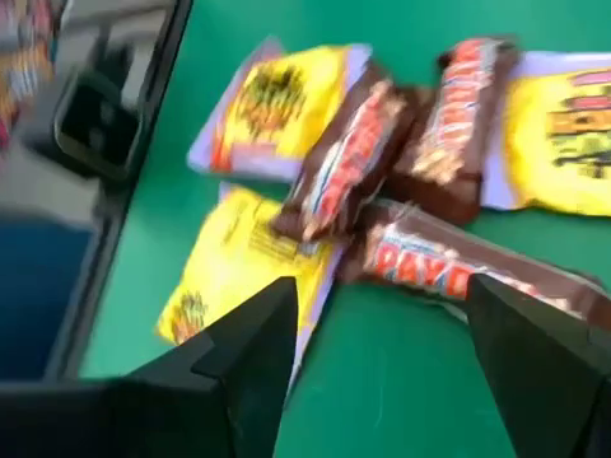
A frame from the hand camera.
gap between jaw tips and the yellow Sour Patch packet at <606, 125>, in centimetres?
13 cm
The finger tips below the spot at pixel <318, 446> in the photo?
no
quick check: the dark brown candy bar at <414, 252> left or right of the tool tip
right
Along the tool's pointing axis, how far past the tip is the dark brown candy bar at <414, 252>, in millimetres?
38 mm
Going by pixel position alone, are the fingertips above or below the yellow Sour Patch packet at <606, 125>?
below
